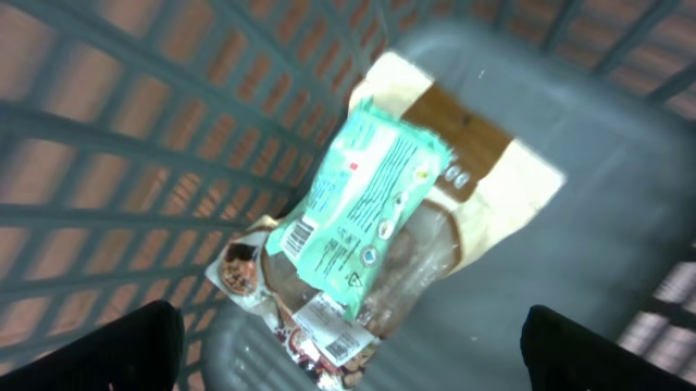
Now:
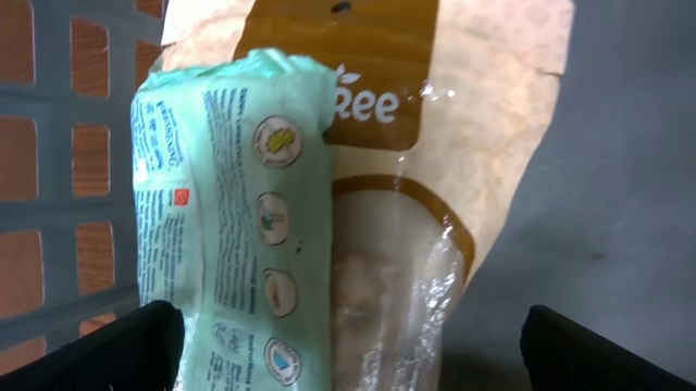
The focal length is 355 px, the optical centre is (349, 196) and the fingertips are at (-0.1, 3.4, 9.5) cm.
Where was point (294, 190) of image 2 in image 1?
[414, 195]
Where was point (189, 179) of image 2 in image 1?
[362, 161]
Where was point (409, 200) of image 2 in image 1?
[447, 223]
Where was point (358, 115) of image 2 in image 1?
[447, 176]
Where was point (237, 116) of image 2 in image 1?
[409, 155]
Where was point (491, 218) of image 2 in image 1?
[475, 252]
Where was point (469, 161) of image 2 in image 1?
[480, 222]
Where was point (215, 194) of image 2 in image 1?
[373, 176]
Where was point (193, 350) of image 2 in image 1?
[320, 233]
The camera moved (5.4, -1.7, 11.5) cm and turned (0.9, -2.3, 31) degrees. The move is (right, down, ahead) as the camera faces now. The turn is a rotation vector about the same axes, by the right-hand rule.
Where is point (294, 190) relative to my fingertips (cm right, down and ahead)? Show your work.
In image 1: (414, 195)
Lens distortion: small
With the camera's turn undone = (414, 195) rotated by (-0.9, 2.3, -31) degrees = (420, 163)
Shift in x = 420 - 294 = 126 px
Pixels from centre = 420 - 349 = 71 px
Depth = (focal length · move right - pixels from centre · move ahead) / shift = (355 · 5.4 - 71 · 11.5) / 126 = (1917 - 816.5) / 126 = 1100.5 / 126 = 8.7 cm
Right of the camera = (x - centre x) · depth / focal length = (294 - 349) · 8.7 / 355 = -1.3 cm
Down from the camera = (y - centre y) · depth / focal length = (190 - 196) · 8.7 / 355 = -0.1 cm
From the fingertips = (right, down, depth) - fingertips = (-1.3, -0.1, 8.7) - (-0.1, 3.4, 9.5) = (-1.2, -3.5, -0.8) cm
Is that point where the fingertips would close? no
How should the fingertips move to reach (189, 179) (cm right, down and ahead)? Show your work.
In image 1: (362, 161)
Lens distortion: small
With the camera's turn undone = (362, 161) rotated by (-0.9, 2.3, -31) degrees = (357, 161)
Shift in x = 357 - 189 = 168 px
Pixels from centre = 357 - 349 = 8 px
Depth = (focal length · move right - pixels from centre · move ahead) / shift = (355 · 5.4 - 8 · 11.5) / 168 = (1917 - 92) / 168 = 1825 / 168 = 10.9 cm
Right of the camera = (x - centre x) · depth / focal length = (189 - 349) · 10.9 / 355 = -4.9 cm
Down from the camera = (y - centre y) · depth / focal length = (179 - 196) · 10.9 / 355 = -0.5 cm
From the fingertips = (right, down, depth) - fingertips = (-4.9, -0.5, 10.9) - (-0.1, 3.4, 9.5) = (-4.8, -3.9, 1.4) cm
Is that point where the fingertips would close? no
